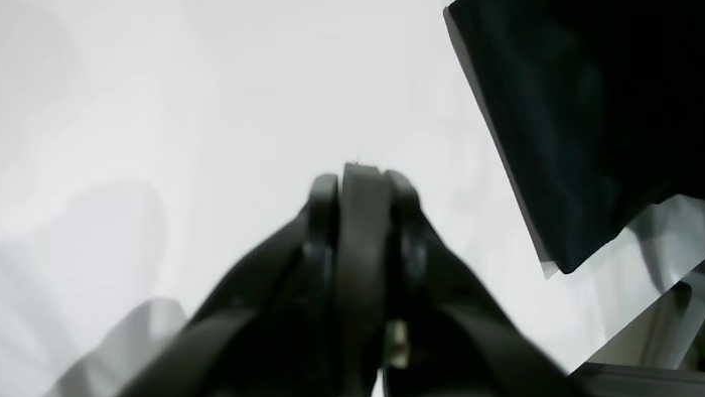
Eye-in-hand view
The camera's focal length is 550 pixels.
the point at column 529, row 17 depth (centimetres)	39.5
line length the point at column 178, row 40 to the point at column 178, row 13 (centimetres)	1.4
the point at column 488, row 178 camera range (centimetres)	35.2
